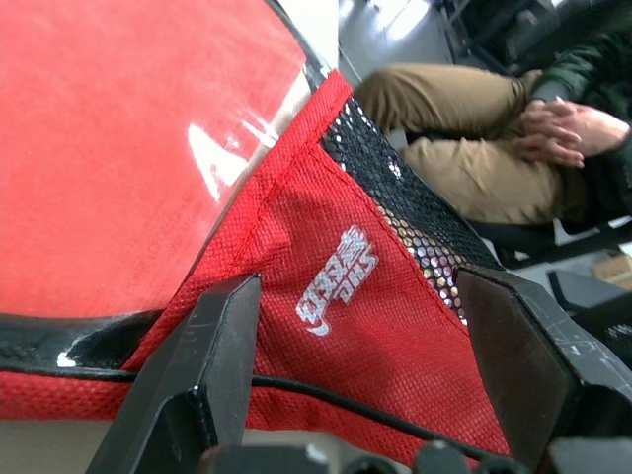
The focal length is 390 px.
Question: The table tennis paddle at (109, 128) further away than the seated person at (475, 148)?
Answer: no

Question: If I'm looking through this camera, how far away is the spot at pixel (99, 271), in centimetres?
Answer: about 8.2 centimetres

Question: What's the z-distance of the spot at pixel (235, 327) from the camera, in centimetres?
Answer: about 7.8 centimetres

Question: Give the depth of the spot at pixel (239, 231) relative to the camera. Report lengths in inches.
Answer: about 4.1 inches

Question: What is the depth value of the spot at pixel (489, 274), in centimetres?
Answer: about 9.4 centimetres

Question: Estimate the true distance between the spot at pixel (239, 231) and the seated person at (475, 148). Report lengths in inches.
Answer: about 26.6 inches

